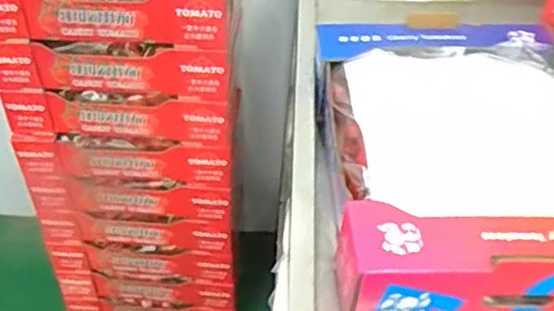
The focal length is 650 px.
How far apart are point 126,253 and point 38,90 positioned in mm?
477

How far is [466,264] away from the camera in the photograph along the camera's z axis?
0.594 metres

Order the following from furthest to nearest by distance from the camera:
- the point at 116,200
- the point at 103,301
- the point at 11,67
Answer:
the point at 103,301
the point at 116,200
the point at 11,67

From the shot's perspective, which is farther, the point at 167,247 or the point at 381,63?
the point at 167,247

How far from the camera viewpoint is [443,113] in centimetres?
76.4

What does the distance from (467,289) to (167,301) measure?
100.9 cm

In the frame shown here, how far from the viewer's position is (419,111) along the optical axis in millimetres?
763

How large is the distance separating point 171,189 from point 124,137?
0.470 ft

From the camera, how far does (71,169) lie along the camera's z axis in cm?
122.0

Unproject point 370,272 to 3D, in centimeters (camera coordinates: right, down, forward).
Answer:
(8.2, 10.4, 59.5)

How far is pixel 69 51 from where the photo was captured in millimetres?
1025

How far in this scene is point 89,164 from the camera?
1.214m

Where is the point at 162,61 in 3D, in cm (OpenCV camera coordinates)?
(-18.5, -15.2, 102.4)

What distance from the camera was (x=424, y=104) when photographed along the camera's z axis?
2.531 ft

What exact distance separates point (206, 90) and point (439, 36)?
1.260 feet

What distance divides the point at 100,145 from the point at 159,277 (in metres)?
0.406

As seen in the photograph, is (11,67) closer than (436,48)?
No

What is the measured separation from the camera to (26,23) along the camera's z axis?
0.972 meters

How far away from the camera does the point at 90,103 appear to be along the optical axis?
1.097 meters

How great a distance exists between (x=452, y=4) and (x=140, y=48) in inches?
23.84

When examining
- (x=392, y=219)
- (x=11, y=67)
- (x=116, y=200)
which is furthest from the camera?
(x=116, y=200)

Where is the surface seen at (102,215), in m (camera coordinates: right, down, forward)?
(-0.357, 0.124, 1.298)

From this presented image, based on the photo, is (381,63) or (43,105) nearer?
(381,63)
